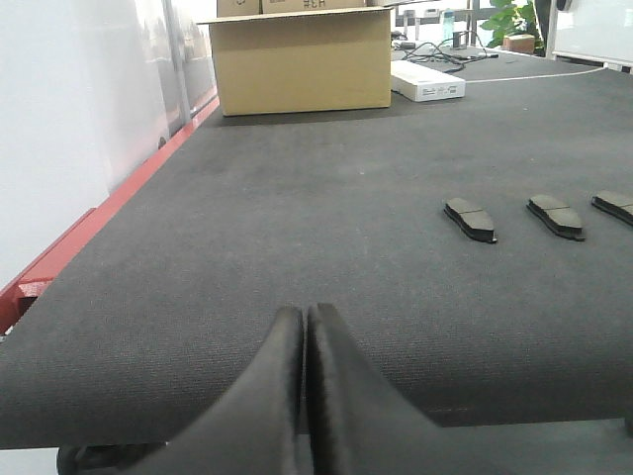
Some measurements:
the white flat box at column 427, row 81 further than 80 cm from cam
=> yes
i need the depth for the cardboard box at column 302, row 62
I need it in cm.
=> 126.1 cm
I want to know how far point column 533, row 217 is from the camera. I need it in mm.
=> 601 mm
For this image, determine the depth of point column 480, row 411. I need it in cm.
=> 39.2 cm
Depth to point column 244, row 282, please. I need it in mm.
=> 508 mm
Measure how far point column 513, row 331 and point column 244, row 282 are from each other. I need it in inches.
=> 10.2 in
